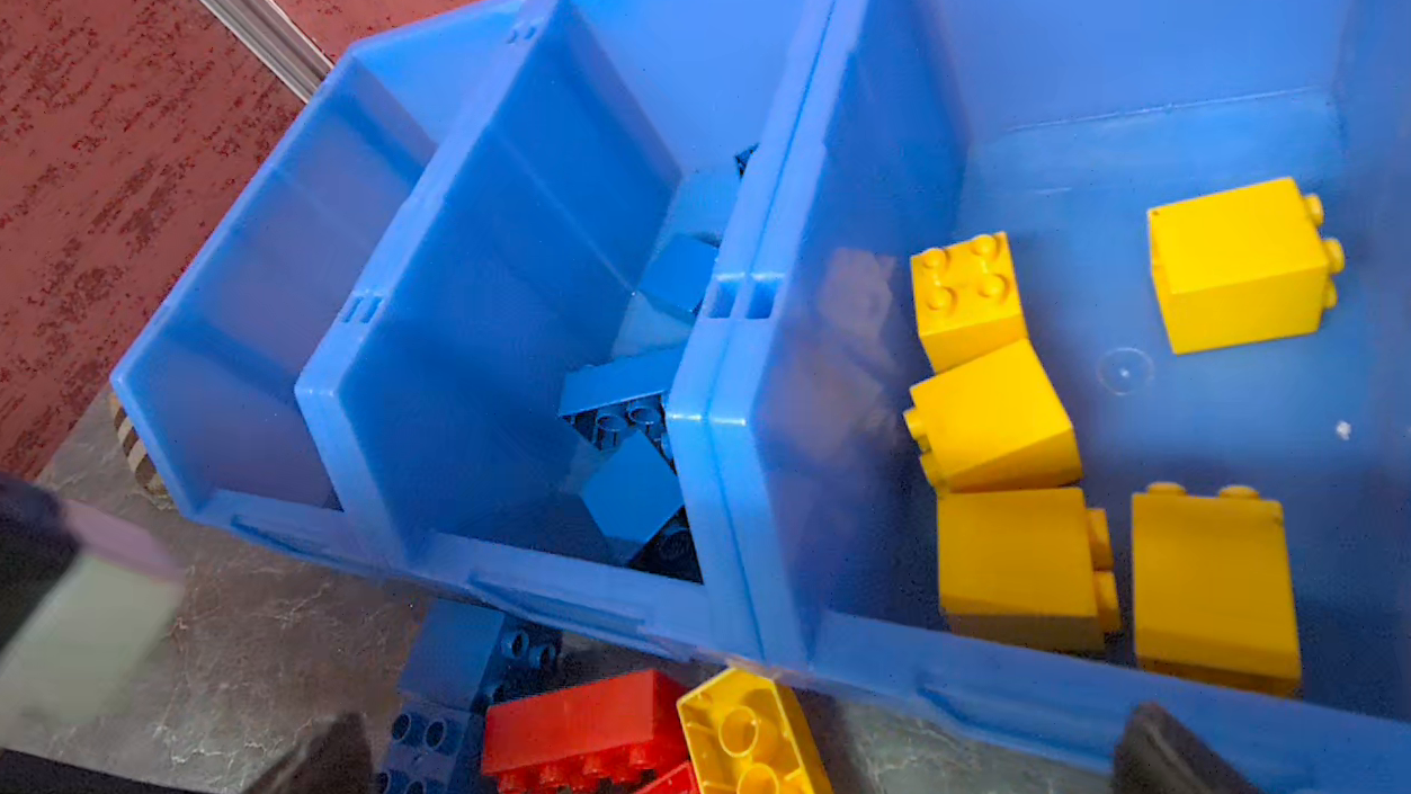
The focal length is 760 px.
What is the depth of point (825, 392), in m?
0.203
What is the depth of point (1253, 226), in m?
0.220
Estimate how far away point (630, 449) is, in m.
0.282
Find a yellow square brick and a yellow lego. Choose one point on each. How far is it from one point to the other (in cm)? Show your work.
Yellow square brick: pixel (965, 286), depth: about 24.4 cm
Yellow lego: pixel (1243, 264), depth: about 21.7 cm
Difference in the image plane: about 7.1 cm
Depth difference = 24.4 - 21.7 = 2.7 cm
Total distance = sqrt(difference in the image plane^2 + depth difference^2) = sqrt(7.1^2 + 2.7^2) = 7.6 cm
